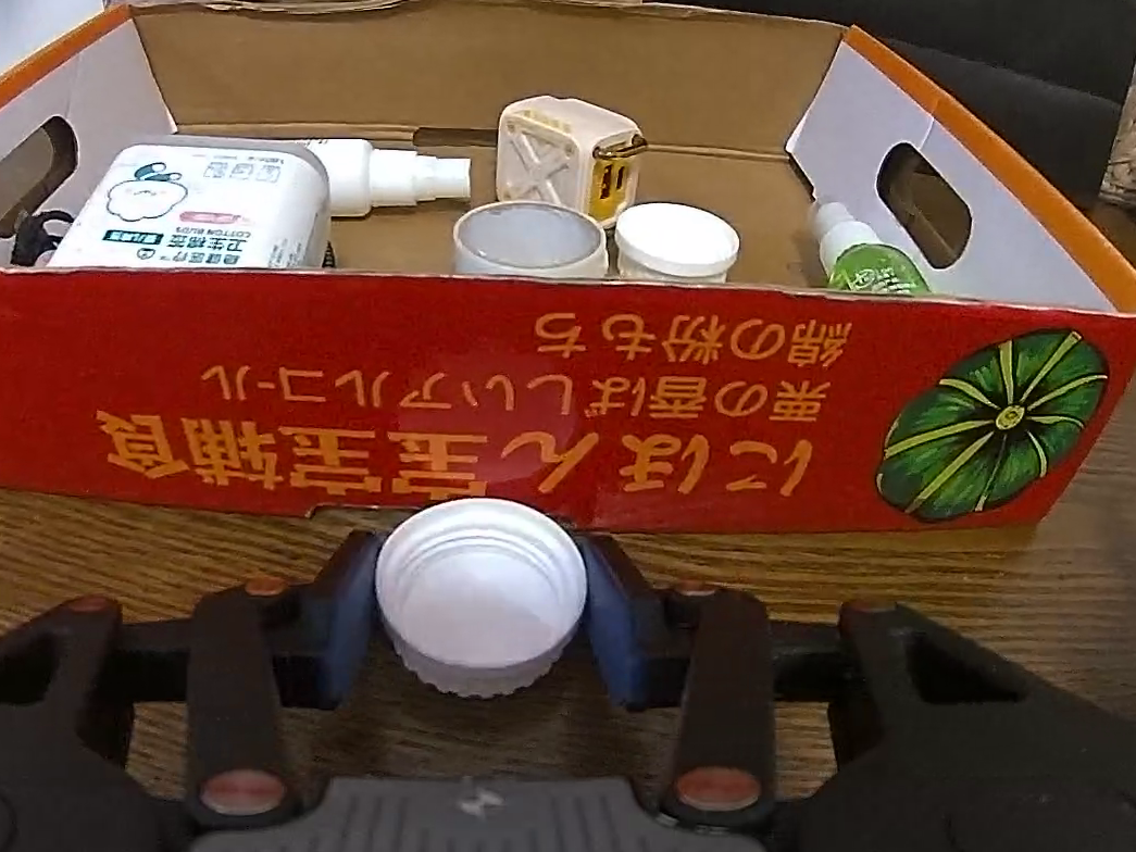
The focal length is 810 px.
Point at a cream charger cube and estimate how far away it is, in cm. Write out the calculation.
Position in the image: (571, 159)
Opposite edges: (497, 139), (637, 174)
Size in the image = sqrt((637 - 497)^2 + (174 - 139)^2) = 144 px
Real size ≈ 5.1 cm
Distance from the camera = focal length * real size / size in the image = 810 * 5.1 / 144 = 28.7 cm
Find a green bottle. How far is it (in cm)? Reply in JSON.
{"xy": [870, 267], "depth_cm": 22.4}
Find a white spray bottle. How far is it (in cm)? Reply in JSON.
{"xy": [386, 175], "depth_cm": 28.0}
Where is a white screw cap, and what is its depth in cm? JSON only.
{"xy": [478, 599], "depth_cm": 13.1}
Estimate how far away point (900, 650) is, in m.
0.08
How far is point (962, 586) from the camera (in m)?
0.17
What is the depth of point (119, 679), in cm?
8.4
